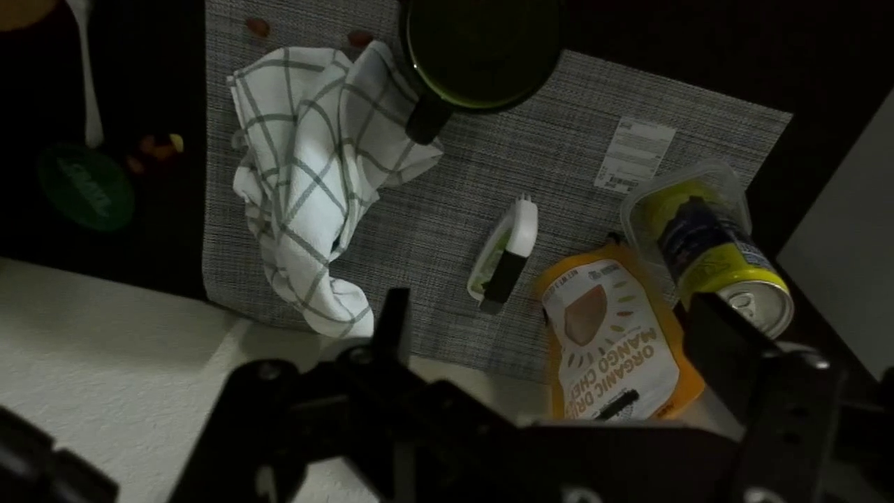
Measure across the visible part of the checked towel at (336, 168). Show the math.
Physical size: about 21.3 cm
Opposite edges: (330, 49), (346, 335)
Apparent size = sqrt((346 - 330)^2 + (335 - 49)^2) = 286 px
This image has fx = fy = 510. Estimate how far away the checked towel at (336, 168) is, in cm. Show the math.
Depth = focal length * physical size / apparent size = 510 * 21.3 / 286 = 38.0 cm
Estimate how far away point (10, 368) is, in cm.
44.6
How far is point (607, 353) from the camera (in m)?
0.380
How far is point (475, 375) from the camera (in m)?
0.555
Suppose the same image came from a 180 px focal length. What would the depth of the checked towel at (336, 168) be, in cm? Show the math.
Depth = focal length * physical size / apparent size = 180 * 21.3 / 286 = 13.4 cm
